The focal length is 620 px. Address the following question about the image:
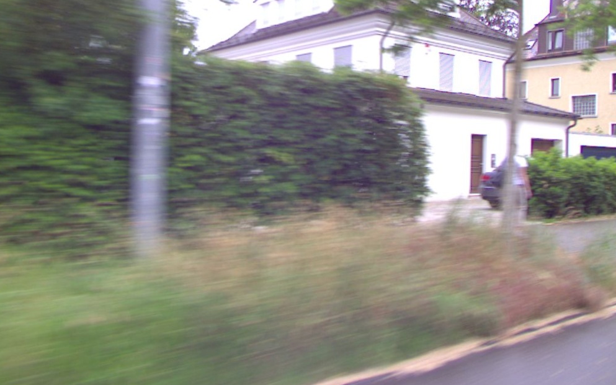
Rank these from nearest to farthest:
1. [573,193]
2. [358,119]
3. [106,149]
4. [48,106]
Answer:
[48,106], [106,149], [358,119], [573,193]

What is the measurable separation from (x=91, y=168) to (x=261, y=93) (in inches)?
107

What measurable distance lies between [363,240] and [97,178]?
3512 mm

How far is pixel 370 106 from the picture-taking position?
10272 millimetres

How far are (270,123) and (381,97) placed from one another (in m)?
2.66

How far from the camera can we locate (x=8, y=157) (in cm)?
662

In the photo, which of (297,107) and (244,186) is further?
(297,107)

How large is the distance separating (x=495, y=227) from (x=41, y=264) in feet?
18.4

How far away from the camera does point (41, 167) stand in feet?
22.5

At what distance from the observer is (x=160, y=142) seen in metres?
7.74

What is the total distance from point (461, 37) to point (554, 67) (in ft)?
67.8

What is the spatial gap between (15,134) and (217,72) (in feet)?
9.35

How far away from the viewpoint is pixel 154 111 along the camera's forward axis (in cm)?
725

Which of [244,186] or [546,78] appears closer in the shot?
[244,186]

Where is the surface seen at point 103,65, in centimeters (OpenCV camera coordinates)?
(-287, -171, 838)

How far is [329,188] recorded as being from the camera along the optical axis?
9.76m

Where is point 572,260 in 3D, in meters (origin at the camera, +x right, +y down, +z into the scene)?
(2.99, 0.73, 7.25)

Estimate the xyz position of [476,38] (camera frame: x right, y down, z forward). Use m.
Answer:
(6.57, -5.80, 24.33)

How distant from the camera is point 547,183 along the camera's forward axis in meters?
15.8

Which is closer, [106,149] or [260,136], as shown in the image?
[106,149]

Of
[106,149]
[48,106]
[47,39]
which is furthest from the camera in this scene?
[47,39]

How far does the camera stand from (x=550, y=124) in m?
25.9

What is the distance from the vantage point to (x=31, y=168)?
687cm
